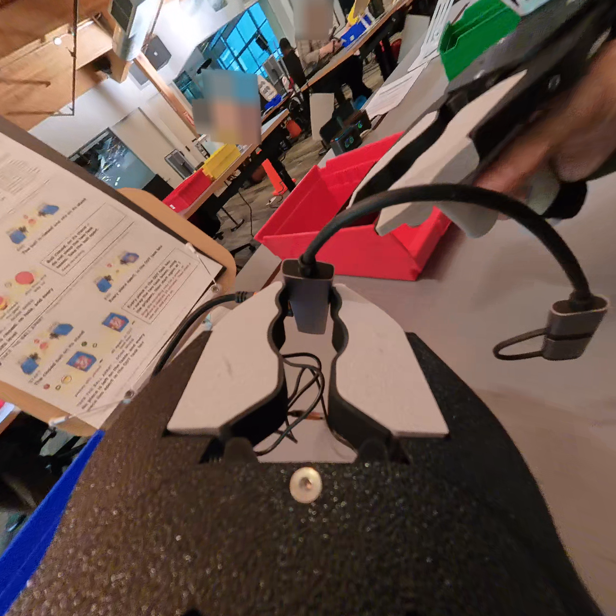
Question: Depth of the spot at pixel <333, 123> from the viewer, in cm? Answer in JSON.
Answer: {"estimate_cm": 71.8}

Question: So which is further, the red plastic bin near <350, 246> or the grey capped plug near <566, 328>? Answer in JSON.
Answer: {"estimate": "red plastic bin"}

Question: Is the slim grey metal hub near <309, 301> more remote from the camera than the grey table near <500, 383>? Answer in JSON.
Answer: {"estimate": false}

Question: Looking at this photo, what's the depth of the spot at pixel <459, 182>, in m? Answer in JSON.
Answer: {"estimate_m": 0.130}

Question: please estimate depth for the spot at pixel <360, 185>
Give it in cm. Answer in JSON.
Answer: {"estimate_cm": 18.6}

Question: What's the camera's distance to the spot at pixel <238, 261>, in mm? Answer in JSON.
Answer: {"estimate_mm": 2780}

